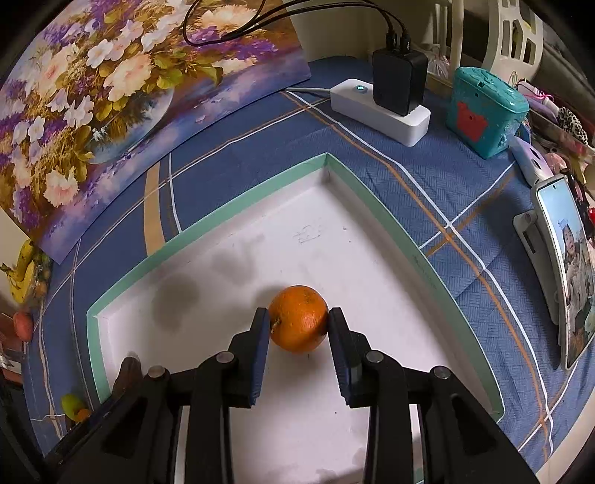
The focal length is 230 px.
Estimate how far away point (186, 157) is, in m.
0.255
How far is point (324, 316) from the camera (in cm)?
11.9
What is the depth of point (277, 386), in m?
0.134
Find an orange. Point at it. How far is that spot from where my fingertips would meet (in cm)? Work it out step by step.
Where the fingertips would meet: at (298, 318), depth: about 12.9 cm
Orange: at (298, 318), depth: about 11.4 cm
Ahead = object depth - fingertip depth = 11.4 - 12.9 = -1.5 cm
Right of the fingertips: about 0.0 cm
Down from the fingertips: about -0.4 cm
Total distance = sqrt(ahead^2 + right^2 + down^2) = sqrt((-1.5)^2 + 0.0^2 + (-0.4)^2) = 1.6 cm
